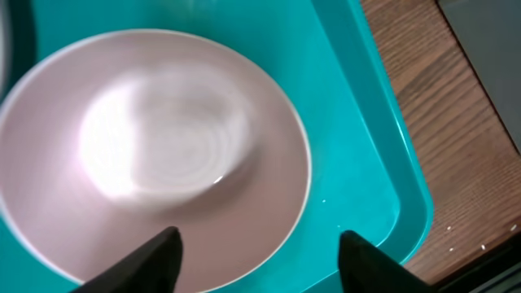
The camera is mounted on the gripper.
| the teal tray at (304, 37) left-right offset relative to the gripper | 0.9 in right |
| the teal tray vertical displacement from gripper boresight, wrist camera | 2.5 in up |
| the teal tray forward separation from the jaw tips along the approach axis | 3.1 in |
